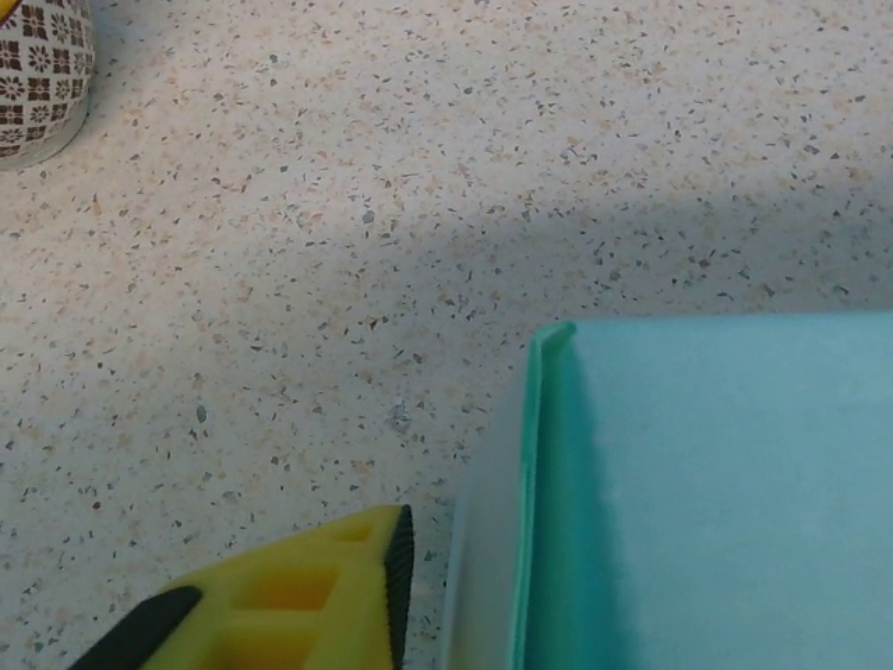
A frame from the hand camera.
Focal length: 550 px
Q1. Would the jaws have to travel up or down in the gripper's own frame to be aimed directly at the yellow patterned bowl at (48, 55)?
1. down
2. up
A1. 2. up

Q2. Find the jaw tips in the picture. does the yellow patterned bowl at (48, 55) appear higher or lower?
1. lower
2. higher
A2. 2. higher

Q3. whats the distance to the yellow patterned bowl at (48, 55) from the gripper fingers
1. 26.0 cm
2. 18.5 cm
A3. 2. 18.5 cm

